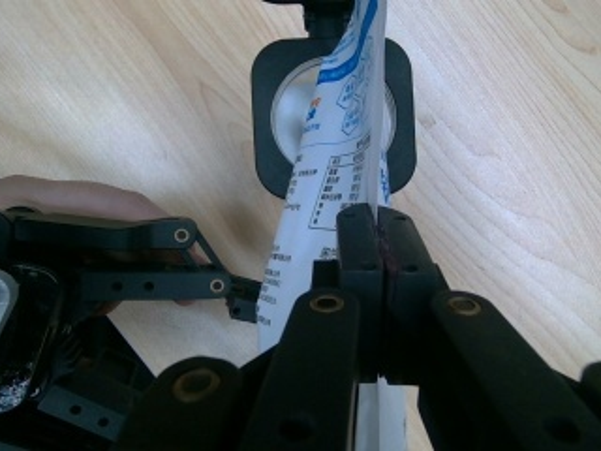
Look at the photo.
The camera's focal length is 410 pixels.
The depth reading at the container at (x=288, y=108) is 7.3 in.
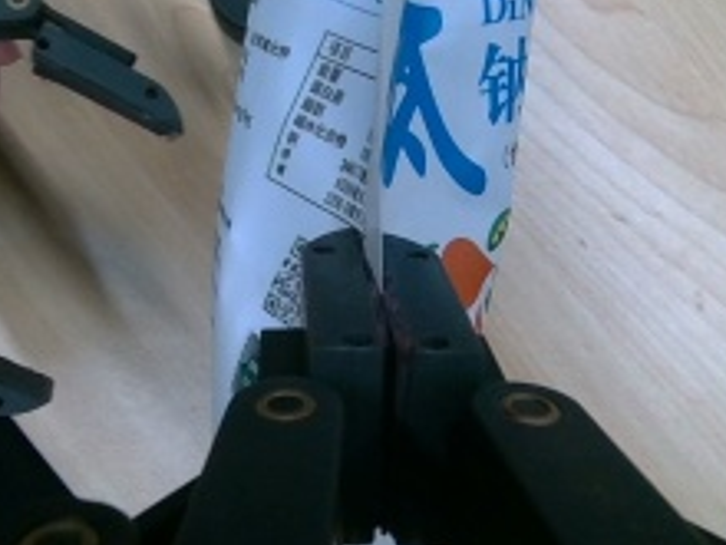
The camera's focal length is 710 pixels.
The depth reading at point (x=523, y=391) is 3.0 in.
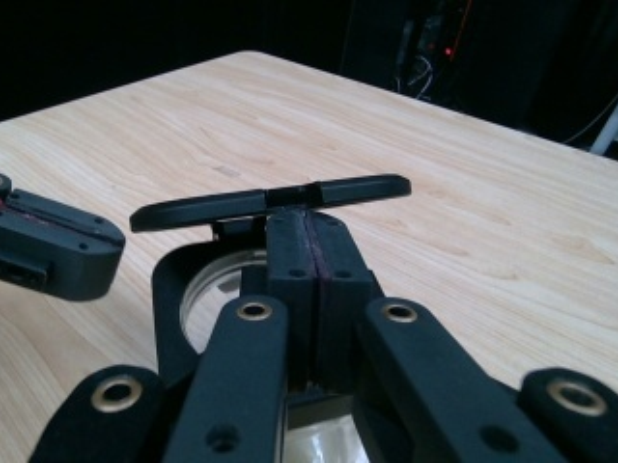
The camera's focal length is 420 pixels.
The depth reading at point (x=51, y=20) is 28.3 in.
